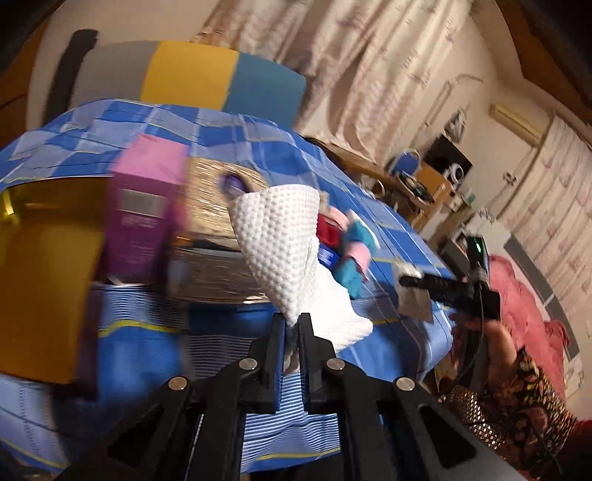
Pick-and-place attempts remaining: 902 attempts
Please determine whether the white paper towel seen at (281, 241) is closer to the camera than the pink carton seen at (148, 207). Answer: yes
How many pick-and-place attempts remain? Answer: 902 attempts
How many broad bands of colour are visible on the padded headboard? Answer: Three bands
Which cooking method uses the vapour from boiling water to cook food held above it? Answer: Steaming
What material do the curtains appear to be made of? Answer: The curtains appear to be made of fabric.
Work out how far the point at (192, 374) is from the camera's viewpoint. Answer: about 16.1 cm
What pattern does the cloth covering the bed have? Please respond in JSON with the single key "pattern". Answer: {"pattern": "checked"}
